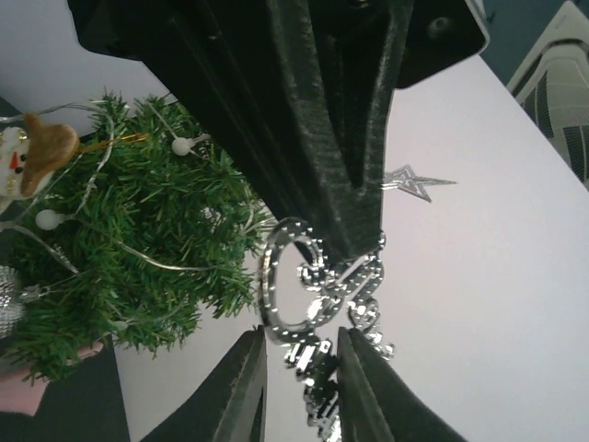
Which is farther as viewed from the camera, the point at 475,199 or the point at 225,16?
the point at 475,199

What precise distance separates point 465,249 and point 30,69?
854 mm

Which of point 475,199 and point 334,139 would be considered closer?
point 334,139

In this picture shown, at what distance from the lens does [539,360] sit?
591 mm

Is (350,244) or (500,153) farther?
(500,153)

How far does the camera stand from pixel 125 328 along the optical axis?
29.1 cm

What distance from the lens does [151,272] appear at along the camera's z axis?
289 mm

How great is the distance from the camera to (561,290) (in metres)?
0.621

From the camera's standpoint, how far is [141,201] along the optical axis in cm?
26.2

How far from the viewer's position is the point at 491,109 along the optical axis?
0.761 m

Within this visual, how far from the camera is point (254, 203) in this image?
11.82 inches

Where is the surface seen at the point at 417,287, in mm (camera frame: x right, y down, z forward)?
(231, 120, 656)

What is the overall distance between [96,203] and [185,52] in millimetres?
225

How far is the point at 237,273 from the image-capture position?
29.6 centimetres

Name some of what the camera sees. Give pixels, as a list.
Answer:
- silver glitter lettering ornament (322, 304)

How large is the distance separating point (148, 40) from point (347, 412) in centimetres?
10.0

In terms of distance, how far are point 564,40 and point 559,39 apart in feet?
0.150

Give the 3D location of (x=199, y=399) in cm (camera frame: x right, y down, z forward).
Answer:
(-1.5, 3.0, 6.0)
